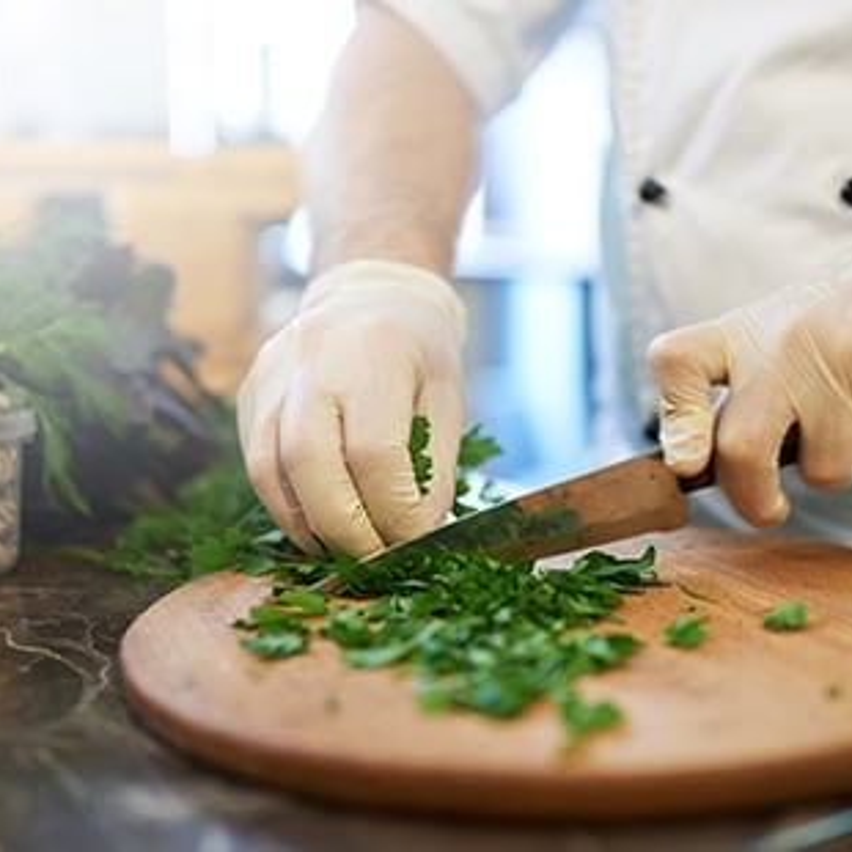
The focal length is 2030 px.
farther object (the wooden cutting board at pixel <682, 704> | the latex glove at pixel <836, 361>): The latex glove.
measured depth of the knife: 84 centimetres.
the knife handle at pixel <787, 452> camera range: 87 centimetres.
